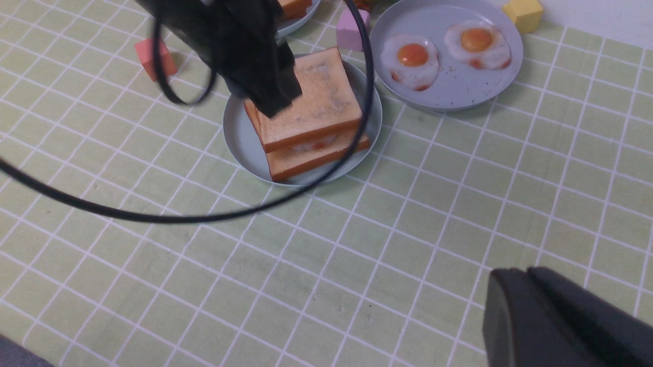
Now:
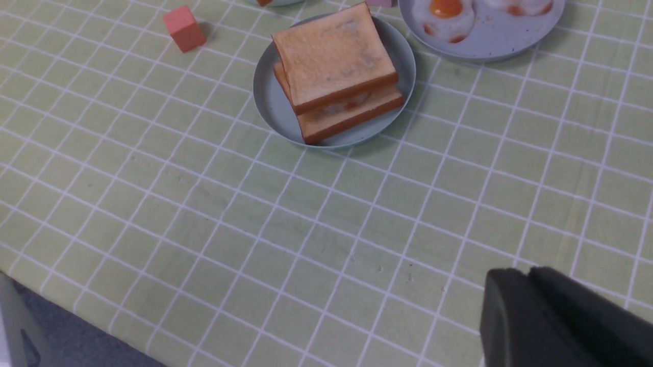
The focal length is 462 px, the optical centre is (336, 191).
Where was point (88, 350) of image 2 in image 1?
out of view
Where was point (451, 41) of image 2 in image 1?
[416, 89]
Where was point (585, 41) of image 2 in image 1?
[540, 96]
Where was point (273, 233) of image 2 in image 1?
[236, 269]
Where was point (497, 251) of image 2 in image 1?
[452, 295]
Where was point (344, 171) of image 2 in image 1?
[309, 209]
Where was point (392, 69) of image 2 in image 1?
[359, 114]
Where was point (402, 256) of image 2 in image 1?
[362, 296]
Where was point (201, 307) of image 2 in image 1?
[158, 343]
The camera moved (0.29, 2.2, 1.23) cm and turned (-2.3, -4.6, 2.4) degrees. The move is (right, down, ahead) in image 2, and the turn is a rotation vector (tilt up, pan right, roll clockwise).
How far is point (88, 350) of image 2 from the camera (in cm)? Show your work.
Same point in image 1: out of view, so can't triangulate
Depth: about 117.6 cm
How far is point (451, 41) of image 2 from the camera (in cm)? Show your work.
Same point in image 1: (416, 89)
Lens distortion: small
Without the rotation = (416, 89) rotated by (2.3, 4.6, -2.4) degrees = (451, 63)
Shift in y = 63 - 41 = 22 px
Pixels from centre = 63 - 191 = -128 px
Depth = (focal length * move down - pixels from centre * move ahead) / shift = (462 * 2.2 - (-128) * 1.23) / 22 = (1016.4 - (-157.44)) / 22 = 1173.84 / 22 = 53.4 cm
